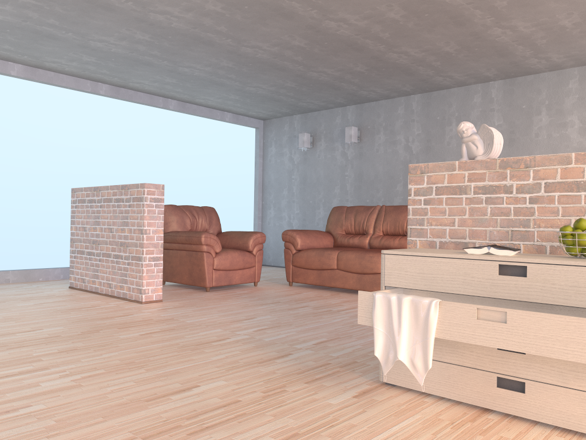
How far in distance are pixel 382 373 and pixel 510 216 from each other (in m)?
0.95

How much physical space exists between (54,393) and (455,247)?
6.43 ft

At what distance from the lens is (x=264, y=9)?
163 inches

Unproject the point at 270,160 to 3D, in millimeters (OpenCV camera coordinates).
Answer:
(-380, -1005, 8527)

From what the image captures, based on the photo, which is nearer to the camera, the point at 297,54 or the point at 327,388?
the point at 327,388

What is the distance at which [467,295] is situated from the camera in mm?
2053

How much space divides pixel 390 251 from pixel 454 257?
301 mm

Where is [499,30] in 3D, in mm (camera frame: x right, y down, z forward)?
(1836, -1678, 4504)

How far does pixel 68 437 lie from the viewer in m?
1.69

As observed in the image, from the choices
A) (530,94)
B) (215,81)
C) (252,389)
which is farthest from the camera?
(215,81)

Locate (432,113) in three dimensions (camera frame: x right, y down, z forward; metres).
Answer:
(1.82, -1.39, 6.59)

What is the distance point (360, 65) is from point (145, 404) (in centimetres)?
448

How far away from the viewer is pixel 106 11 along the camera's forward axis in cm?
424

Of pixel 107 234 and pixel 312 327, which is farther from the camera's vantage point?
pixel 107 234

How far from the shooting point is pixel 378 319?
205 centimetres

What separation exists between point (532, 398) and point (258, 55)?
4336mm

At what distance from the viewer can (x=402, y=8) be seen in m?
4.09

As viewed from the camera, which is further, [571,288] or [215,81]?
[215,81]

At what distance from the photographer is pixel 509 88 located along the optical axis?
5954 millimetres

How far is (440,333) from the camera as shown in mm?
1895

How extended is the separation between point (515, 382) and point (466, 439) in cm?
36

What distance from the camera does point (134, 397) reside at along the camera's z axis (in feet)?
6.86

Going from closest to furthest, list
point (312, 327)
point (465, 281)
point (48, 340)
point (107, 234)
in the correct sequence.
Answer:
point (465, 281)
point (48, 340)
point (312, 327)
point (107, 234)
